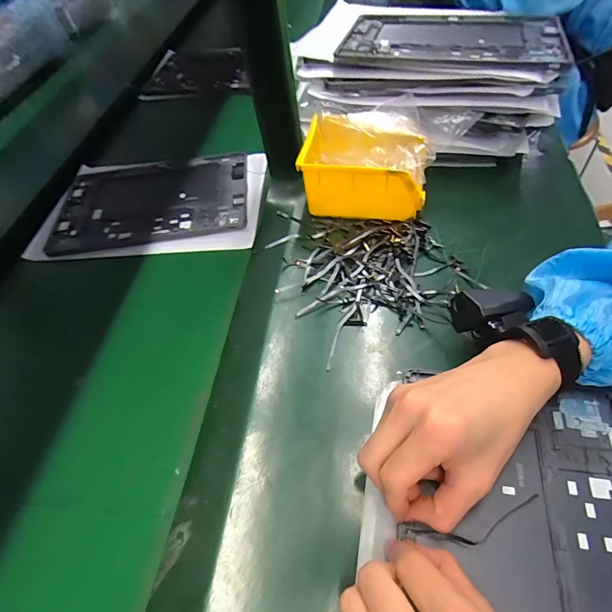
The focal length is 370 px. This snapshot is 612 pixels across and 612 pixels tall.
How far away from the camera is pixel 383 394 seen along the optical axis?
1.005 feet

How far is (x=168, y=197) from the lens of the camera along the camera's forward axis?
20.64 inches

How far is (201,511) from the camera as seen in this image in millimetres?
261

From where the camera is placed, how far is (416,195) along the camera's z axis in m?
0.41

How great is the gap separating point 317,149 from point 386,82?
112mm

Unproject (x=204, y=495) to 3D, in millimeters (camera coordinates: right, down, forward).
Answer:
(-77, 146, 268)

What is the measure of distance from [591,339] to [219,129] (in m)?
0.72

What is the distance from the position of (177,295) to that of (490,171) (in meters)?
0.43

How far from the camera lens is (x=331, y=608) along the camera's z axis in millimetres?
227

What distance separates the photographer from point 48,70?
887 millimetres

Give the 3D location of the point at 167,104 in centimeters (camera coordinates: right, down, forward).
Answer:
(-25.6, -36.6, 73.9)

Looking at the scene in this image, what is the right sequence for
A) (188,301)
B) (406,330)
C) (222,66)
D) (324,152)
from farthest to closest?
(222,66) → (324,152) → (188,301) → (406,330)

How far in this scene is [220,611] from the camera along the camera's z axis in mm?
223

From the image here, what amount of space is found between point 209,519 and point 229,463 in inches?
1.63

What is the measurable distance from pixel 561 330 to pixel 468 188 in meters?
0.32

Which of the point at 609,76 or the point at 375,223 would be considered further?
the point at 609,76

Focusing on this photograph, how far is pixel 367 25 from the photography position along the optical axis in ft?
1.74

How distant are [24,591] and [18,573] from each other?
23 millimetres

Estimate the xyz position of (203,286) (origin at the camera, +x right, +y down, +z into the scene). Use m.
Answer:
(-0.114, -0.018, 0.420)

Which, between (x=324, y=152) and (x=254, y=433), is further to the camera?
(x=324, y=152)

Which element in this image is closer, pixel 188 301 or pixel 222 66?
pixel 188 301

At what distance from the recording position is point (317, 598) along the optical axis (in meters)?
0.23

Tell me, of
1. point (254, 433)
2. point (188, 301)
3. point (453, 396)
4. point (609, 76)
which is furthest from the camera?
point (609, 76)
